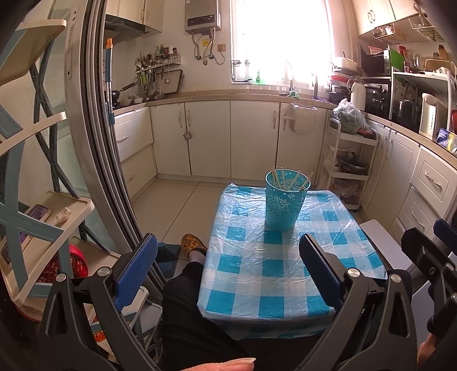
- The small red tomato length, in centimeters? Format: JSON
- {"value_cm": null}
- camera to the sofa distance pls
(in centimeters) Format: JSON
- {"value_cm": null}
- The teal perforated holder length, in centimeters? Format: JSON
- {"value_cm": 19.5}
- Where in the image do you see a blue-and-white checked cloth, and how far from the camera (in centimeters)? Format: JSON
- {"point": [271, 271], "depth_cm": 40.0}
